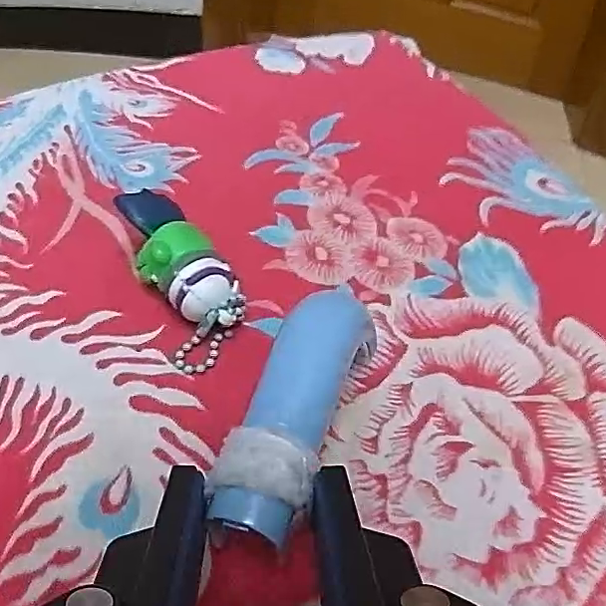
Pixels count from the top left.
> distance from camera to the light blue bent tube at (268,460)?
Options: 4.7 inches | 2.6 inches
4.7 inches
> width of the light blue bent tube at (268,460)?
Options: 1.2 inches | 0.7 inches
0.7 inches
